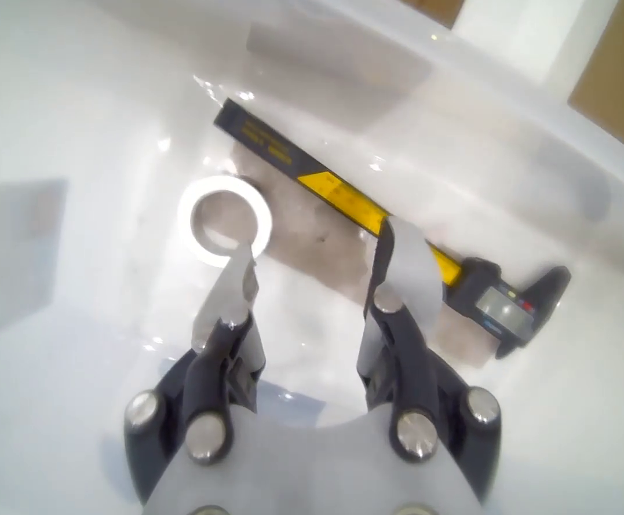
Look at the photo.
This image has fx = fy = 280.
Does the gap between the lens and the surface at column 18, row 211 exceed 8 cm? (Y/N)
Y

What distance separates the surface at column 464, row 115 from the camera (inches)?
Relative to the camera, the surface at column 464, row 115 sits at a depth of 5.9 in.

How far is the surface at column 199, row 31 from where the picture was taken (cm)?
The surface at column 199, row 31 has a depth from the camera of 13.5 cm.

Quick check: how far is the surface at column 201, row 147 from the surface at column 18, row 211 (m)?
A string stretched from the surface at column 201, row 147 to the surface at column 18, row 211 would measure 0.122 m.

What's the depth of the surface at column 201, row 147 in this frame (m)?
The z-distance from the camera to the surface at column 201, row 147 is 0.152 m.

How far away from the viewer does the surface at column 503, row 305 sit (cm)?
The estimated depth of the surface at column 503, row 305 from the camera is 16.3 cm.

